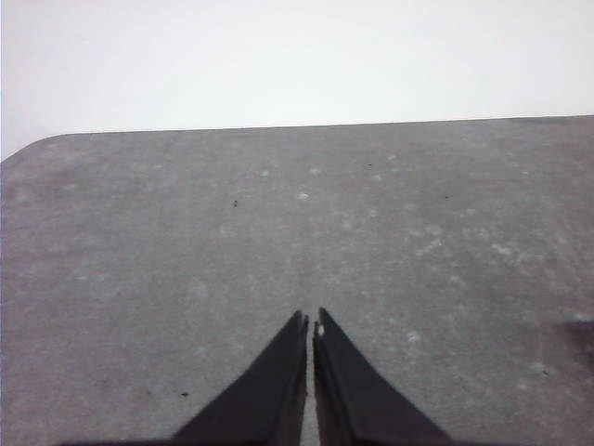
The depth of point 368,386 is 3.3 in.
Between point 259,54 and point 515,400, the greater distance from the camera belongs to point 259,54.
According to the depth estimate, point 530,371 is 10.4 in from the camera.
